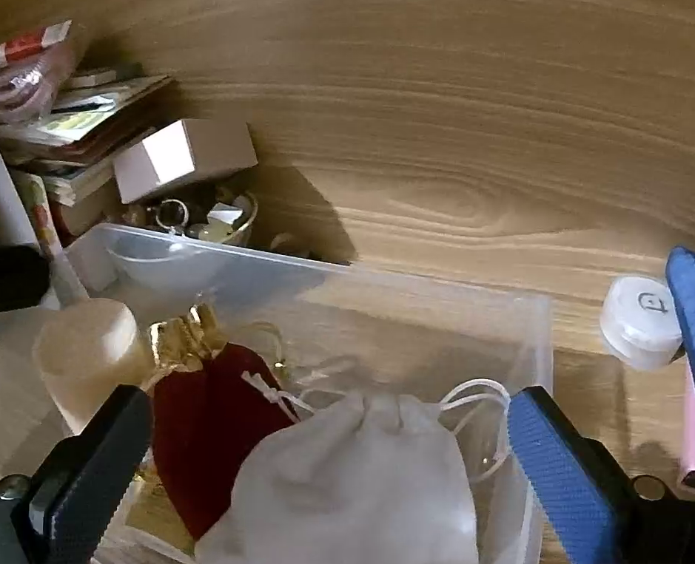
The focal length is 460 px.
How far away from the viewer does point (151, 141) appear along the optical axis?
25.5 centimetres

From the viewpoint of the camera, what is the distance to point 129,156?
0.27 metres

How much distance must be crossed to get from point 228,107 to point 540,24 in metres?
0.22

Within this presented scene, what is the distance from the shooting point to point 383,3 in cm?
23.2

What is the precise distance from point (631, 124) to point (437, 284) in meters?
0.16

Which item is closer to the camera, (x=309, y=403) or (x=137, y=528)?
(x=137, y=528)

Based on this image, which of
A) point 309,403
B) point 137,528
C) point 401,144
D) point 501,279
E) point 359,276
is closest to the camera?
point 137,528

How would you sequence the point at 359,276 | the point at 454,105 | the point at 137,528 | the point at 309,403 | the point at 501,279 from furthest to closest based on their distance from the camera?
the point at 501,279 → the point at 454,105 → the point at 309,403 → the point at 359,276 → the point at 137,528

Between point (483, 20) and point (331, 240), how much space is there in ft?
0.62

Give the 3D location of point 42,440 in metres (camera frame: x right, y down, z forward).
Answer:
(-0.172, 0.092, 0.207)

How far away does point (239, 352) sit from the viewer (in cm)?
19.4

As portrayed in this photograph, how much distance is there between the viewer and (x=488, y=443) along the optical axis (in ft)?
0.58

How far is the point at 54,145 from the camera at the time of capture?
0.726 ft

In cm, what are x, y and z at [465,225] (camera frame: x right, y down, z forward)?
(8.0, -3.8, 30.0)

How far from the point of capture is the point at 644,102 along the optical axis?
214mm

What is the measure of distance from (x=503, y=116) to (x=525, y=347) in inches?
5.55

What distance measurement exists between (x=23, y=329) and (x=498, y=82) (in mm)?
304

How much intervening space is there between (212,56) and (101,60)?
0.360 feet

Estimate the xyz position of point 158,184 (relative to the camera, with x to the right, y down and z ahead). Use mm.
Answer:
(-117, -60, 262)

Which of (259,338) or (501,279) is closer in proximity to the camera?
(259,338)

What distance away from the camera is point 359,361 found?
0.24 metres

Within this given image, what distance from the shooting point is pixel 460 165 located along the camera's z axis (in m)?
0.28

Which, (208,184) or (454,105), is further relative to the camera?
(208,184)
